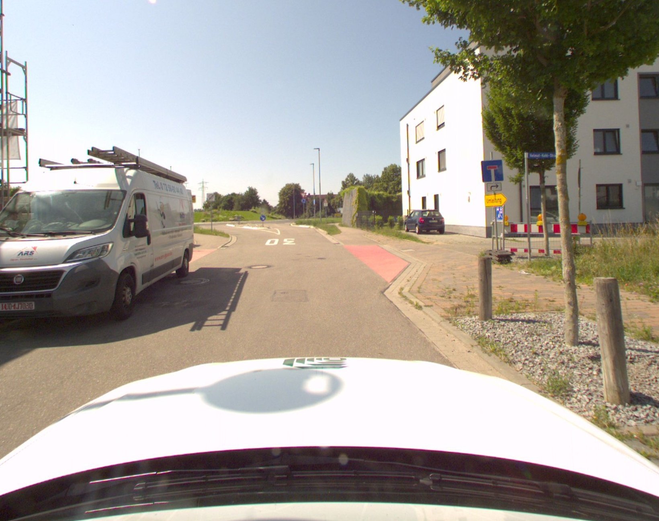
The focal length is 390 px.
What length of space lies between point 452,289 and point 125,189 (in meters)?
5.99

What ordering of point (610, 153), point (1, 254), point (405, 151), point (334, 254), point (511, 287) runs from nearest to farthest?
point (1, 254)
point (511, 287)
point (334, 254)
point (610, 153)
point (405, 151)

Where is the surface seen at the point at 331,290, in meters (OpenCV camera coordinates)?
(0.01, 0.54, 7.73)

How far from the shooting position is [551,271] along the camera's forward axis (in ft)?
28.2

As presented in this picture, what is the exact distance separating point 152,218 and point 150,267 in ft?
2.97

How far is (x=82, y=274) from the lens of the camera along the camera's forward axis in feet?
16.4

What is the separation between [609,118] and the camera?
796 inches

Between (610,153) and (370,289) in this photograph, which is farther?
(610,153)

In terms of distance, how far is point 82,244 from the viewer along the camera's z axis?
5122 mm

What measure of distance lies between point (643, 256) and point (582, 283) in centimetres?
124

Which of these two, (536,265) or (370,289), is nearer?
(370,289)

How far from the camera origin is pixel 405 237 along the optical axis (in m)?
20.8

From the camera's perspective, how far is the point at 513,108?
451 cm

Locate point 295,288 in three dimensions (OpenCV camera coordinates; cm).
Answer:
(-71, 53, 787)

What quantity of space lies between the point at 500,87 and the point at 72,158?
7490 mm

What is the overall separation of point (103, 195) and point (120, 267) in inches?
73.6

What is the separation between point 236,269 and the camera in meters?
10.6

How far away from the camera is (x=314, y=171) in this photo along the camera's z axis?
54530mm

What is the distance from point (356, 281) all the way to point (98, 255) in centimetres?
517

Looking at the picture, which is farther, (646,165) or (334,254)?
(646,165)

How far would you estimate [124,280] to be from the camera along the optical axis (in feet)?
18.5

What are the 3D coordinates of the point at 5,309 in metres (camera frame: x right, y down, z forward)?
(-4.07, 0.60, 4.78)

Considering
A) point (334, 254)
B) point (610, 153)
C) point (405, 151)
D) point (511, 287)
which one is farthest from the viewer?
point (405, 151)
